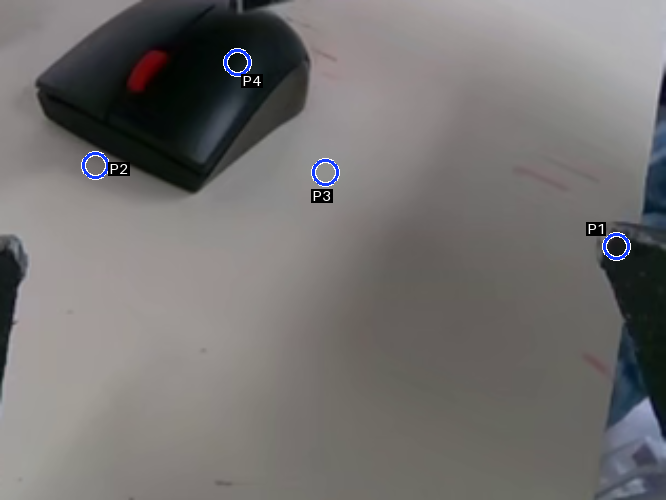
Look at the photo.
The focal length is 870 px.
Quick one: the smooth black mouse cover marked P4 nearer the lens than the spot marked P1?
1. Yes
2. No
2
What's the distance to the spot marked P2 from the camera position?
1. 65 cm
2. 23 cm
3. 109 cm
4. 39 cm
2
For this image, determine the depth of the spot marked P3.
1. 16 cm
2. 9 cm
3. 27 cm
3
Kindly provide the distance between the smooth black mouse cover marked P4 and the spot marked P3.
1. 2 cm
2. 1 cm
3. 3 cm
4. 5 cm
4
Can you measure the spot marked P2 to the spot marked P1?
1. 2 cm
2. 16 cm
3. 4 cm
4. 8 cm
2
